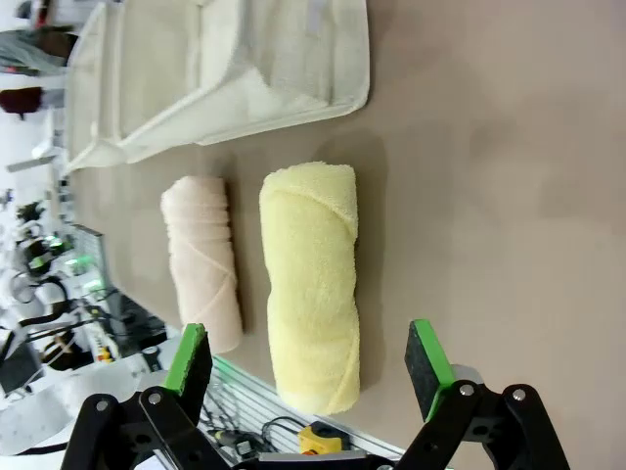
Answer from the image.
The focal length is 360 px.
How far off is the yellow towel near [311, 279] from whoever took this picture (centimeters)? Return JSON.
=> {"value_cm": 27}
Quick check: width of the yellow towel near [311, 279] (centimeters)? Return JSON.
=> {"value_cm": 7}
